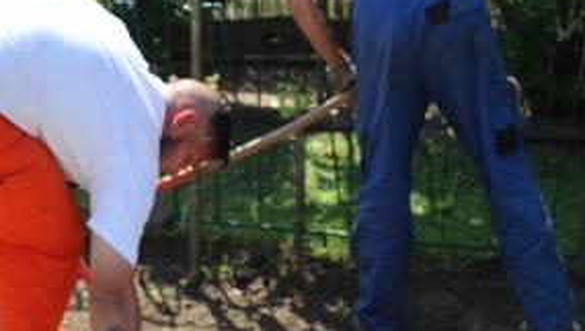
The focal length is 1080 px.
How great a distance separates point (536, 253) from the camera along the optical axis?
12.2 feet

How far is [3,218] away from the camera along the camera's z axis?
9.23 feet

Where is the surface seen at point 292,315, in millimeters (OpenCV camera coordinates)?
(-3, 590, 4292)

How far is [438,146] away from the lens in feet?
19.5

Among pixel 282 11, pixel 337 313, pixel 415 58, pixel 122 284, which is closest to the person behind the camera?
pixel 122 284

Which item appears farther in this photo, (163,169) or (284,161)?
(284,161)

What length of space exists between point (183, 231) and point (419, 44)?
169 cm

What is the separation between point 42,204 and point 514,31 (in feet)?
11.5

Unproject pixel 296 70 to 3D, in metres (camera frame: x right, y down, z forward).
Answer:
(0.02, -0.50, 5.72)

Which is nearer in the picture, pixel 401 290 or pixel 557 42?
pixel 401 290

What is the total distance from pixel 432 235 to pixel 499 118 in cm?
136

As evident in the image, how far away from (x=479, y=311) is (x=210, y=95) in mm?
1917

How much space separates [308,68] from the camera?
19.1ft

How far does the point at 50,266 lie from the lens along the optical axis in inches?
115

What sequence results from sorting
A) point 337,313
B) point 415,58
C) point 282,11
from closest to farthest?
point 415,58 < point 337,313 < point 282,11

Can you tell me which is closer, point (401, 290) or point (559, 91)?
point (401, 290)

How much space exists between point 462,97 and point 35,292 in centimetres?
157

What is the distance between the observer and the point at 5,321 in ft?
9.81

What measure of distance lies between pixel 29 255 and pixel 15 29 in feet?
2.17

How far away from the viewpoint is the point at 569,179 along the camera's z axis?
5.61m

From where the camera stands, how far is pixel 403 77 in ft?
12.0

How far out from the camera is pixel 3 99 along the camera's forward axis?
8.56 ft

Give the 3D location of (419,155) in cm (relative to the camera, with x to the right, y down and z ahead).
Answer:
(67, -6, 584)
